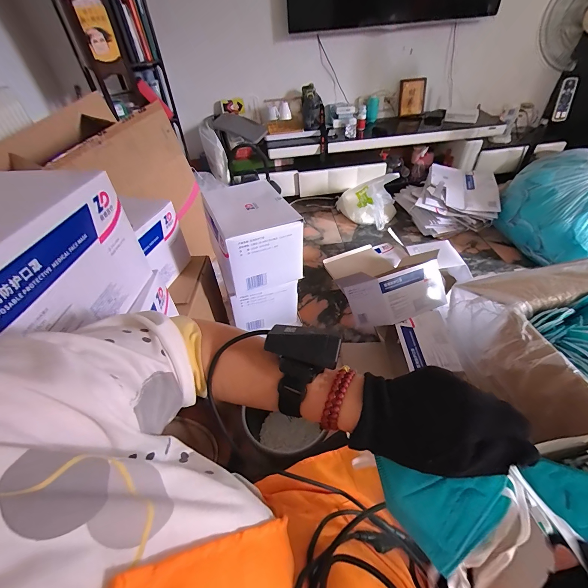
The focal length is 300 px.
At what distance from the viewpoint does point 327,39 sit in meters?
1.79

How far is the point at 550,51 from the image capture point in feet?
4.53

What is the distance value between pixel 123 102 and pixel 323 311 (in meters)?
1.41

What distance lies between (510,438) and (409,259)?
3.650 ft

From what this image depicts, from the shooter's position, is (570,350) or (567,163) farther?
(567,163)

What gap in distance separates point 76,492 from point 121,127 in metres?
1.09

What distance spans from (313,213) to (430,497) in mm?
1883

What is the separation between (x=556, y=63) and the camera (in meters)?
1.42

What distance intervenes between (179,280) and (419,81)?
205.5 cm

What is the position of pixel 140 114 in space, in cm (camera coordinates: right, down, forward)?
(-49.4, -57.8, 95.7)

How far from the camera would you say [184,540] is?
17.5cm

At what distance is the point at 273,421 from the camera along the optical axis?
948mm

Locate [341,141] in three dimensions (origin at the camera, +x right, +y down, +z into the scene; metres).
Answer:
(0.294, -0.937, 1.829)

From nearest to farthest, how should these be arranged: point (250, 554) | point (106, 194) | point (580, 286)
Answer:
point (250, 554) → point (106, 194) → point (580, 286)

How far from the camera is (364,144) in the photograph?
5.846 ft

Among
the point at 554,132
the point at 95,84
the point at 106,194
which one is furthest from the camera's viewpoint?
the point at 554,132

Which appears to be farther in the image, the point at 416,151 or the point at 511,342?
the point at 416,151

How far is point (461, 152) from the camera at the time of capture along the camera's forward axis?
1932mm

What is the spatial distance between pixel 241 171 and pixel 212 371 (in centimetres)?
174.2

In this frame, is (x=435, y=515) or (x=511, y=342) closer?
(x=435, y=515)

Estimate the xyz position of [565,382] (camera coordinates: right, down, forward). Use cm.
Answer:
(49.8, 16.1, 54.4)

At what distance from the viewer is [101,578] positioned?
14.2cm

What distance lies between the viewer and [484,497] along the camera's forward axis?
24.0 cm
